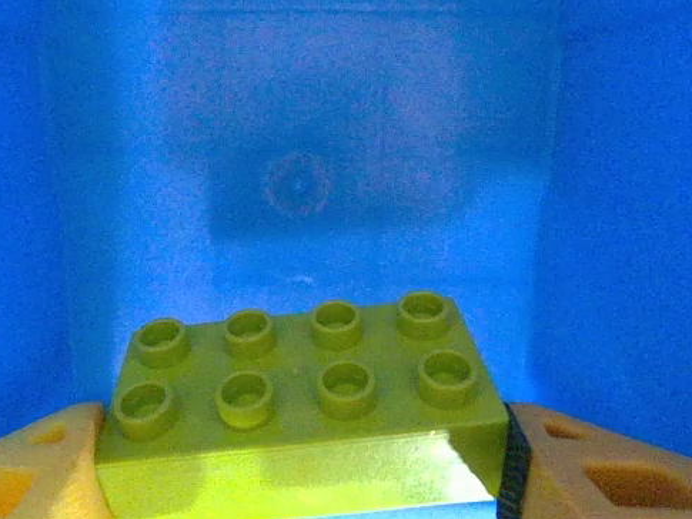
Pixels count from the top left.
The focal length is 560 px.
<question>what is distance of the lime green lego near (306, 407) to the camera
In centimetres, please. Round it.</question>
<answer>9</answer>
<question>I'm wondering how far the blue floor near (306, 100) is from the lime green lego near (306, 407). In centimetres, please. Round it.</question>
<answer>8</answer>
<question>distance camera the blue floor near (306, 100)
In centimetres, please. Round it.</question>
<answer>14</answer>
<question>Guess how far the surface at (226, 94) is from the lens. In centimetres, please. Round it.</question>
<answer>14</answer>
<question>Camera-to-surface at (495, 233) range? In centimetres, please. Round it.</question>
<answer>15</answer>
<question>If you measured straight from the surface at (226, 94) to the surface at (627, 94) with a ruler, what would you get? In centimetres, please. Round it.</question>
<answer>9</answer>
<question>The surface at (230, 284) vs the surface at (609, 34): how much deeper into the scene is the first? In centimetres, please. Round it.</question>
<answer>3</answer>
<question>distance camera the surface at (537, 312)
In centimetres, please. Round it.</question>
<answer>15</answer>
